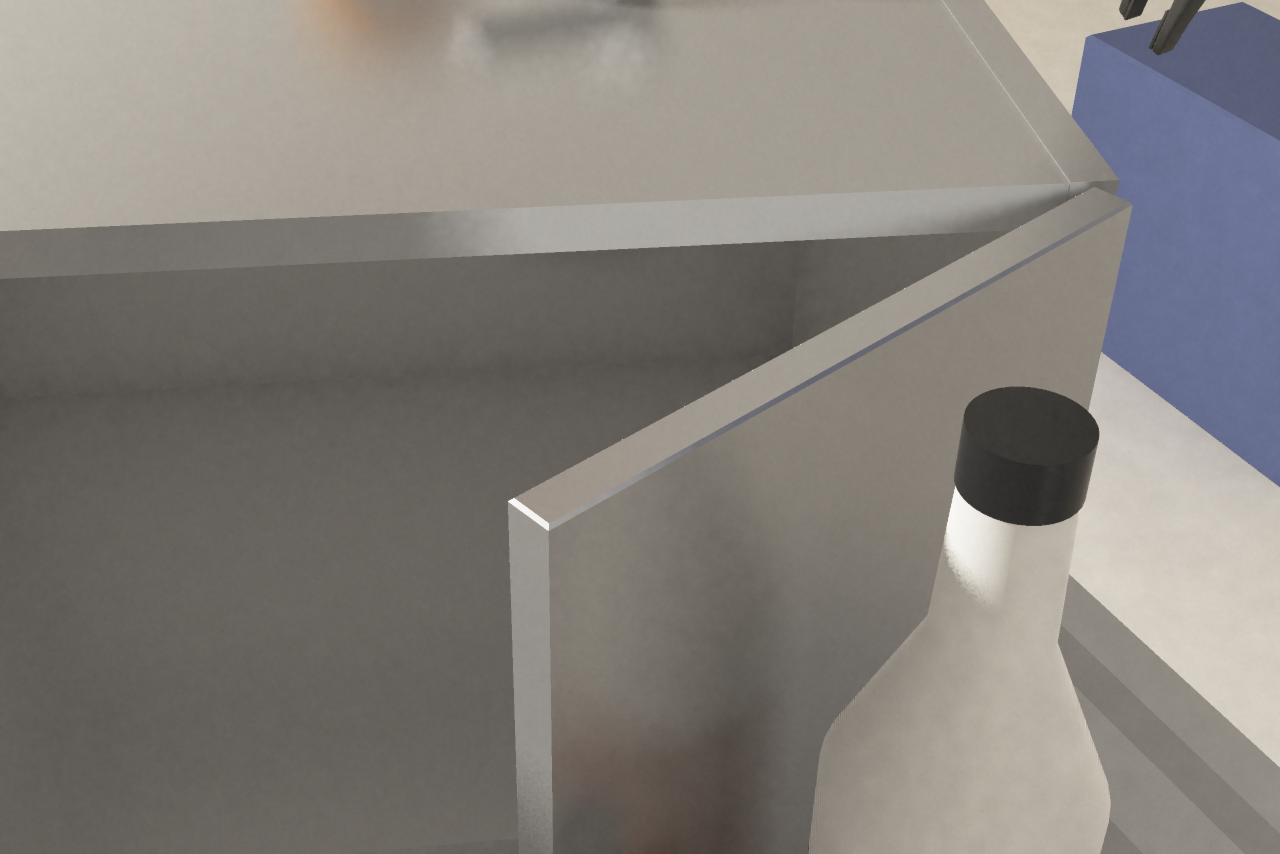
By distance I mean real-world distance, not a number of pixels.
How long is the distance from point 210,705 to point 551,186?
31.1cm

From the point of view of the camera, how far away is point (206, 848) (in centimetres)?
64.1

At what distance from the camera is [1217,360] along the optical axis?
6.463 ft

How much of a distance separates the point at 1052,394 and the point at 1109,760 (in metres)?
0.361

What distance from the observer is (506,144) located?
52.2 cm

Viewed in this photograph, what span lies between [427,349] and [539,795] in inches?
19.10

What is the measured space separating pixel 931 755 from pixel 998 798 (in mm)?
19

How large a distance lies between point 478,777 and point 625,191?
0.906 feet

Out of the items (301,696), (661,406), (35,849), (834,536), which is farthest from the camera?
(661,406)

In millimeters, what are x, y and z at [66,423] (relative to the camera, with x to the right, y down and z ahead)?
(-287, -2, 856)

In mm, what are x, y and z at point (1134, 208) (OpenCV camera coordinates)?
(586, -259, 2028)

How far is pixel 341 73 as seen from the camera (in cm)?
56.0

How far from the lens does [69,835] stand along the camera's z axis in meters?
0.645

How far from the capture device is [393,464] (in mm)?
834

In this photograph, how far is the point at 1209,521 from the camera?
1887 millimetres

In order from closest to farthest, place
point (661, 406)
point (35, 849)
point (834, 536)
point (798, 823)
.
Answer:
point (834, 536), point (798, 823), point (35, 849), point (661, 406)

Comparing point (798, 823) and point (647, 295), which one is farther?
point (647, 295)

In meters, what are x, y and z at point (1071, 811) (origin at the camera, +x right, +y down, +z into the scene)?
(0.107, 0.095, 0.423)

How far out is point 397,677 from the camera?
0.716 m

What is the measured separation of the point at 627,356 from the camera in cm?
90.8

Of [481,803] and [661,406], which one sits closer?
[481,803]

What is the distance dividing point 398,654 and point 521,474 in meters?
0.134

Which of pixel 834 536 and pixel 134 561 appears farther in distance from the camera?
pixel 134 561
